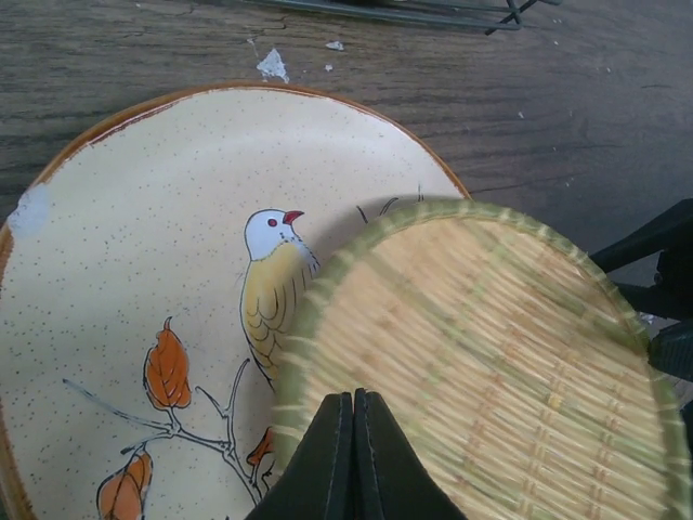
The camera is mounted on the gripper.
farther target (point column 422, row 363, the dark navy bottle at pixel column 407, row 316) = dark navy bottle not visible
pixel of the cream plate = column 142, row 249
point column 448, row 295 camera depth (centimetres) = 18.2
